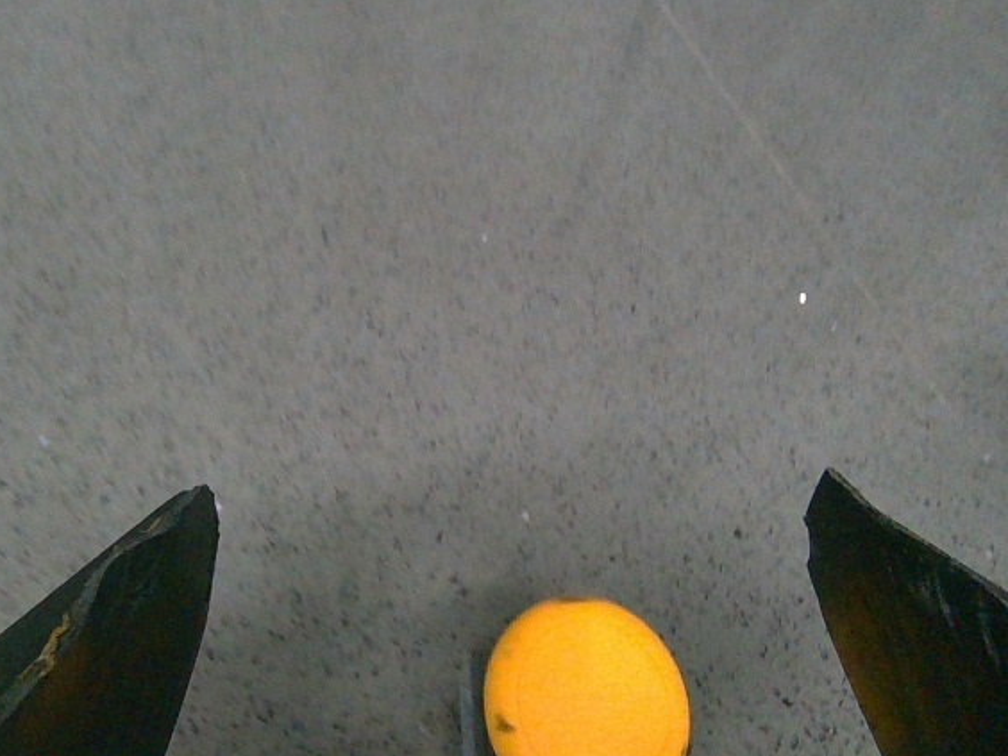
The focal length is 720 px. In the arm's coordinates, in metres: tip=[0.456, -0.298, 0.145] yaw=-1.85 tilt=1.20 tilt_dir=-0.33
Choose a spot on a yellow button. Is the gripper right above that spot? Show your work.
Yellow button: pixel (588, 687)
Where the gripper would land: (408, 695)
Error right in the image ≈ 0.028 m
Error up in the image ≈ -0.013 m
Image right, in the arm's axes = (cos(yaw), sin(yaw)) = (cos(-1.85), sin(-1.85)) = (-0.276, -0.961)
Image up, in the arm's axes = (-sin(yaw), cos(yaw)) = (0.961, -0.276)
Move = error right × image right + error up × image up = 0.028 × (-0.276, -0.961) + (-0.013) × (0.961, -0.276) = (-0.020, -0.023) m
New position = tip + move = (0.456, -0.298) + (-0.020, -0.023) = (0.436, -0.321) m
Distance to move = √((-0.020)² + (-0.023)²) = 0.030 m
Lined up (within 0.02 m)? 0.030 ≥ 0.02, so no
